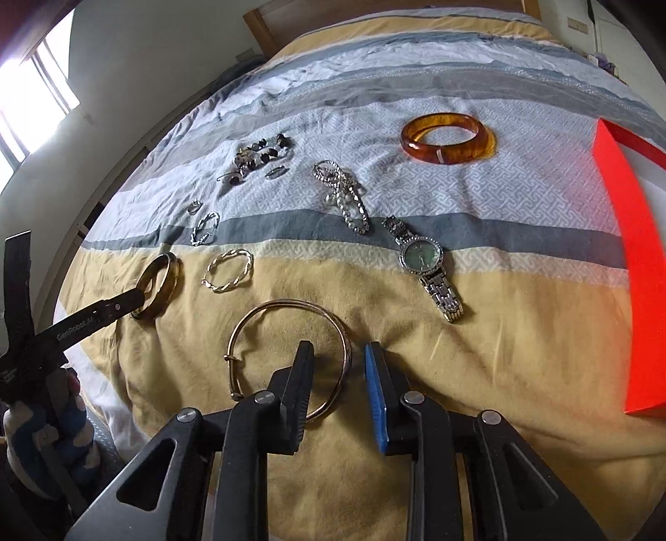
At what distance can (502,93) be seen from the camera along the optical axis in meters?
0.191

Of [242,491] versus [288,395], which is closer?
[242,491]

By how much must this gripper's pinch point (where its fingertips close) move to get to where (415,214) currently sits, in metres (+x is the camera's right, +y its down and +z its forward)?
(0.044, -0.078, 0.016)

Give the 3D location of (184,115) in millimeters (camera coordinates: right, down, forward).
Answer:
(-1058, -1147, 1236)

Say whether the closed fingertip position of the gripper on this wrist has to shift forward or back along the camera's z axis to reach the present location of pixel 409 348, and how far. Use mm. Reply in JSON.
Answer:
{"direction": "back", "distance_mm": 21}

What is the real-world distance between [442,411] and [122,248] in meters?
0.464

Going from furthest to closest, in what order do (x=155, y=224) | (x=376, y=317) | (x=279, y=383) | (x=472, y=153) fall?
(x=155, y=224), (x=472, y=153), (x=376, y=317), (x=279, y=383)

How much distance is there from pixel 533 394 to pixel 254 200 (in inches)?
9.15

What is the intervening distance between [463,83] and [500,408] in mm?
356

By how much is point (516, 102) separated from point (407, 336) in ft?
0.904

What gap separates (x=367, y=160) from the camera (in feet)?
0.615

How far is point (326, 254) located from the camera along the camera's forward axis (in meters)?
0.149

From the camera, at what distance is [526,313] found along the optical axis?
0.314 ft

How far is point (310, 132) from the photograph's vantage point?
24.5 centimetres

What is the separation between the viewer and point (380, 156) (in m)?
0.185

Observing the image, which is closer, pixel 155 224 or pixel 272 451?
pixel 272 451

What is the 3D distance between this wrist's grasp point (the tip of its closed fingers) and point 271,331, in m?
0.039

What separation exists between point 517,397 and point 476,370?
24mm

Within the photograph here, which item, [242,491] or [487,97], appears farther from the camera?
[487,97]

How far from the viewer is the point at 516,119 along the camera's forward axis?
6.27 inches

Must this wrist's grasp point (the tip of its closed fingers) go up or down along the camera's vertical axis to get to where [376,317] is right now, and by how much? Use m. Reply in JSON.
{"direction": "up", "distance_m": 0.020}

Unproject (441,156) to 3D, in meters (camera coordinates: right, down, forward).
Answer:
(0.075, -0.093, 0.160)

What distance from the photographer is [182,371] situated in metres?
0.135

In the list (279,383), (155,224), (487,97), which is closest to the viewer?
(279,383)

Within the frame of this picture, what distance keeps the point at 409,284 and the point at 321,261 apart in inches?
2.07

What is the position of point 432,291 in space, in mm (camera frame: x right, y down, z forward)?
(45, 4, 119)

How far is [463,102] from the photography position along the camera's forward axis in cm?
19.6
